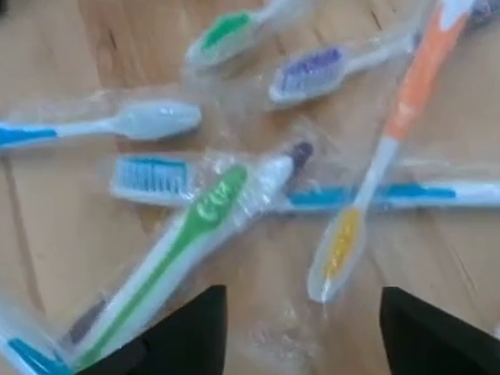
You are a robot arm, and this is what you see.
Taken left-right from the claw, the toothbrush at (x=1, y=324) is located 3.3 inches left.
